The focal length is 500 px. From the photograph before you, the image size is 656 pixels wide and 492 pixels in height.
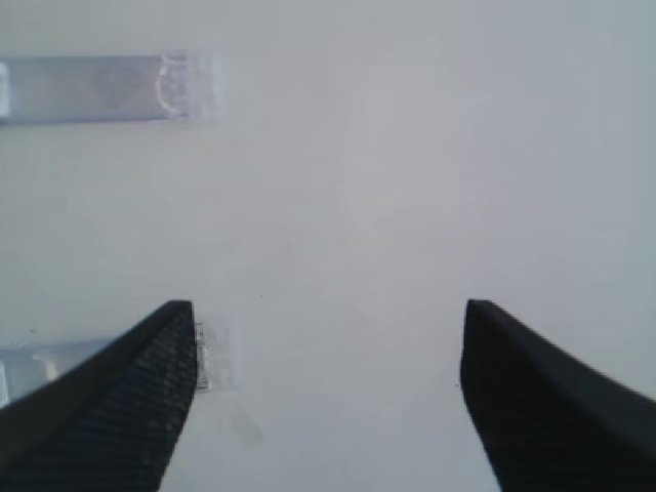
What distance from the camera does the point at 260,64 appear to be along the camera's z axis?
0.271 m

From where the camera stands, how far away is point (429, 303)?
11.71 inches

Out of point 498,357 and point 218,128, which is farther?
point 218,128

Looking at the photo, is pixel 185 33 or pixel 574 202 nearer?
pixel 185 33

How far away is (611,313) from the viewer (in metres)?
0.317

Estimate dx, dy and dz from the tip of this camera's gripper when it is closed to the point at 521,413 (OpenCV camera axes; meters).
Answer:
(0.035, 0.008, -0.031)

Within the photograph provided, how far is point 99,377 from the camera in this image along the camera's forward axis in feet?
0.272

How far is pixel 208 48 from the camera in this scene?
10.47 inches

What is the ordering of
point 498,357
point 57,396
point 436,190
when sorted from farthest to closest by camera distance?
point 436,190 > point 498,357 > point 57,396

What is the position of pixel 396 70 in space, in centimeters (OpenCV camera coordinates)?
(3.7, -9.0, 28.3)

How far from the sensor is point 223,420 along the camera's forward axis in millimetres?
283

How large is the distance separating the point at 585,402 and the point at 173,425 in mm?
80

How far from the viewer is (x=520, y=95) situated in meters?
0.297

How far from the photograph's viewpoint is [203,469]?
28.4 centimetres

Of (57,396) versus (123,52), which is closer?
(57,396)

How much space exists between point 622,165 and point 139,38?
289 millimetres

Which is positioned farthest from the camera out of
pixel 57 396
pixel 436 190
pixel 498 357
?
pixel 436 190

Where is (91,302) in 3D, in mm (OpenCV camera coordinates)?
(-127, 39, 267)

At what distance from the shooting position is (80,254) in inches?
10.40

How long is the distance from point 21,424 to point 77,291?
0.714 ft

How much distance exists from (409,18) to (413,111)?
0.166ft

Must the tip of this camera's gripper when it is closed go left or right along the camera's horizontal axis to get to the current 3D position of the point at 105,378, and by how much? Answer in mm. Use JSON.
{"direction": "left", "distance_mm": 36}

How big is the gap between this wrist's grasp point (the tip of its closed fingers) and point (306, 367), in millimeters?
175

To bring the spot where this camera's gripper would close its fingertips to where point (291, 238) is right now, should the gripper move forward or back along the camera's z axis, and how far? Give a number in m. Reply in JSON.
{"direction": "forward", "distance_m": 0.159}

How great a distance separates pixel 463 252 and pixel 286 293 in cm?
10.8

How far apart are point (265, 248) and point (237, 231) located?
1.9 cm

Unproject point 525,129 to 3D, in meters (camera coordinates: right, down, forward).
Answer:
(0.115, -0.059, 0.299)
